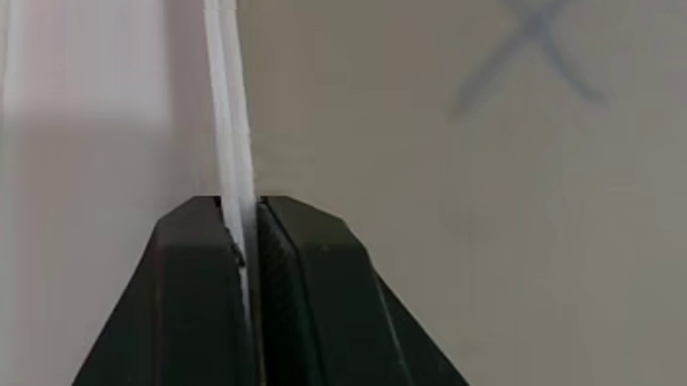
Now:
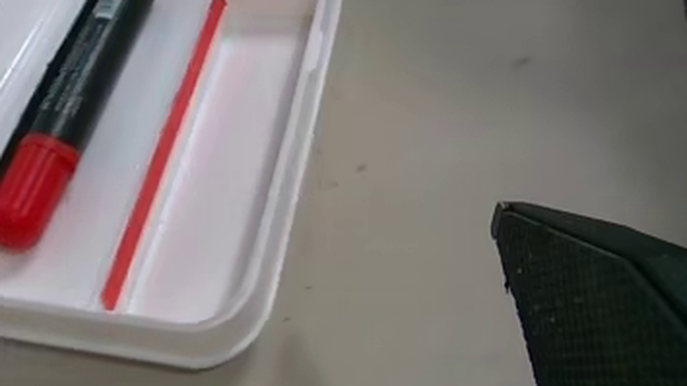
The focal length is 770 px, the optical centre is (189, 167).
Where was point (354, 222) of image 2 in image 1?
out of view
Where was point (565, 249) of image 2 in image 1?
on the gripper
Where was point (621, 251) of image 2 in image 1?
on the gripper
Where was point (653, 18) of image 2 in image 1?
out of view
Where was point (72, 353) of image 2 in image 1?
out of view
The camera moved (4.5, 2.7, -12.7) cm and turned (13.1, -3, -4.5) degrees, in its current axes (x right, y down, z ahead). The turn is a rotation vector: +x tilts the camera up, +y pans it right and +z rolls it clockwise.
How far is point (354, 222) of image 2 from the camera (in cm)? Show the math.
Match in image 1: out of view, so can't triangulate
Depth ≈ 20.1 cm
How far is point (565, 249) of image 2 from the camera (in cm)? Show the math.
Match in image 1: it moves with the camera, so can't triangulate
Depth ≈ 8.6 cm
